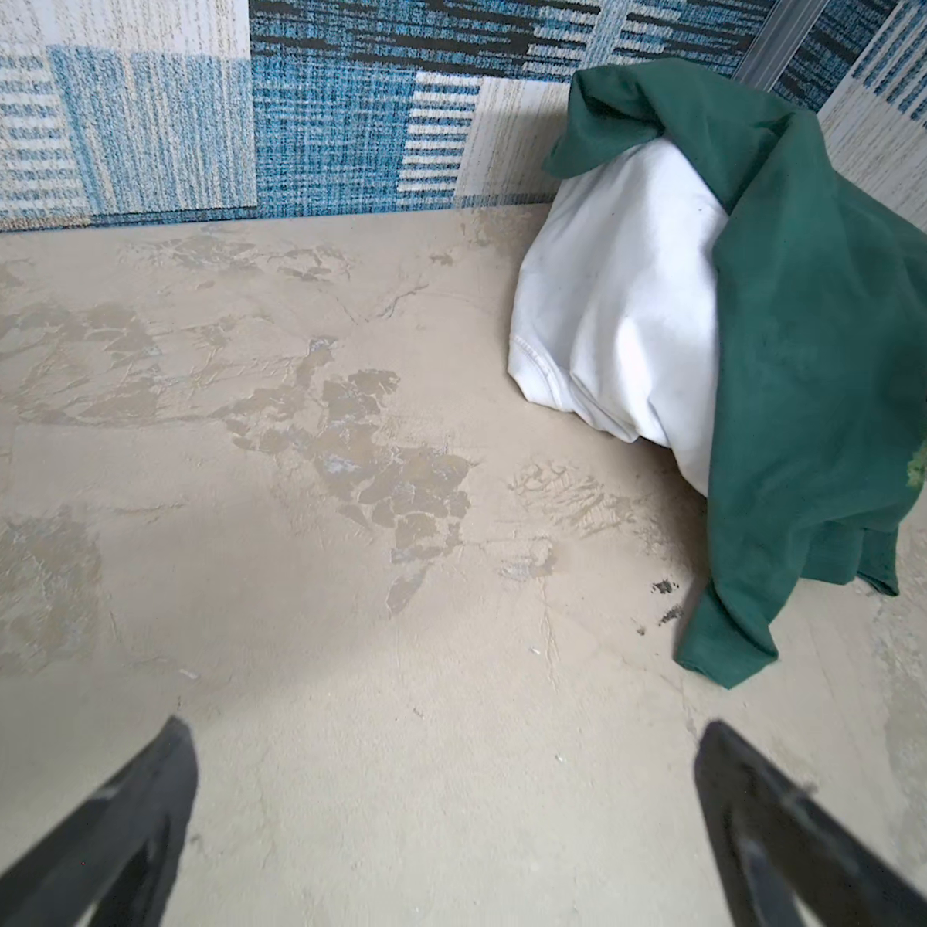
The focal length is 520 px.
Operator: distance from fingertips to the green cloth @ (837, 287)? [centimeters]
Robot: 38.3 cm
